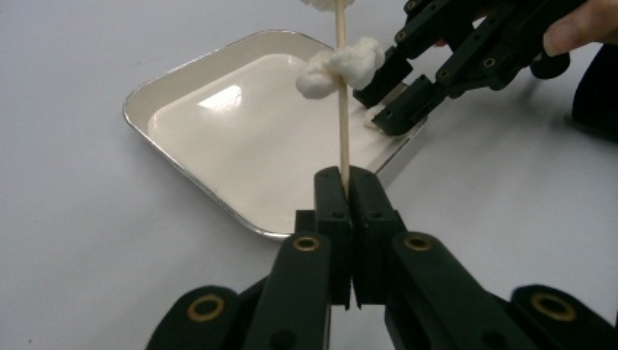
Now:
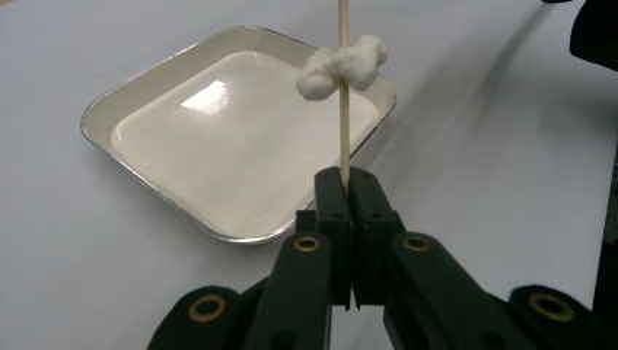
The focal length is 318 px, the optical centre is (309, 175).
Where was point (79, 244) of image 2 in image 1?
[115, 224]
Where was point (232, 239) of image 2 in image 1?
[268, 234]
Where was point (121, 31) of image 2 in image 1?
[159, 24]
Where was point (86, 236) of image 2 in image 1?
[122, 218]
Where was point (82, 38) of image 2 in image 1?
[121, 27]
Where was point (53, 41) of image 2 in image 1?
[93, 28]
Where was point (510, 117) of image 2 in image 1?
[535, 140]
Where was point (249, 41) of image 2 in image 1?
[285, 44]
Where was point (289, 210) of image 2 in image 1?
hidden
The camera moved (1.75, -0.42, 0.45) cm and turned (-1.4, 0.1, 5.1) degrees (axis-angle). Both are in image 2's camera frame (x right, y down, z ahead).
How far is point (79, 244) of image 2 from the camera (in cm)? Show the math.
Match in image 1: (115, 224)
Lens distortion: small
Corrected for the turn = (115, 224) rotated by (1.4, -0.1, -5.1) degrees = (120, 233)
Disparity in x = 120 − 79 = 41 px
Pixels from centre = 120 − 309 = -189 px
Depth = (focal length × move right − pixels from centre × move ahead) ÷ disparity = (318 × 1.75 − (-189) × 0.45) ÷ 41 = (556.5 − (-85.05)) ÷ 41 = 641.55 ÷ 41 = 15.6 cm
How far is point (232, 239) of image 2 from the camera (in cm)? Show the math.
Match in image 1: (268, 234)
Lens distortion: small
Corrected for the turn = (268, 234) rotated by (1.4, -0.1, -5.1) degrees = (273, 229)
Disparity in x = 273 − 232 = 41 px
Pixels from centre = 273 − 309 = -36 px
Depth = (focal length × move right − pixels from centre × move ahead) ÷ disparity = (318 × 1.75 − (-36) × 0.45) ÷ 41 = (556.5 − (-16.2)) ÷ 41 = 572.7 ÷ 41 = 14.0 cm
